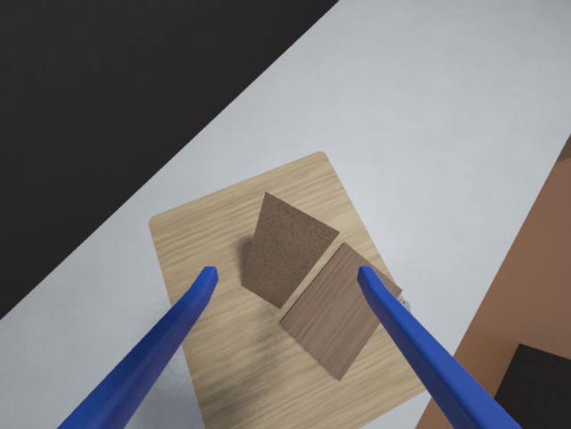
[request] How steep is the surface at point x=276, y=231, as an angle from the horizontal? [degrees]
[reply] 59°
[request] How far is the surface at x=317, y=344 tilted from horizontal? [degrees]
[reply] 0°
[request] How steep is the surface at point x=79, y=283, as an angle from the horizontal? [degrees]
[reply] 0°
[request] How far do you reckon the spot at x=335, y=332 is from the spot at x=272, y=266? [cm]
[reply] 15.3cm
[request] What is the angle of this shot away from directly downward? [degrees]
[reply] 14°
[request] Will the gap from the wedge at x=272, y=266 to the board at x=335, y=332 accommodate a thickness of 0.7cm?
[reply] yes
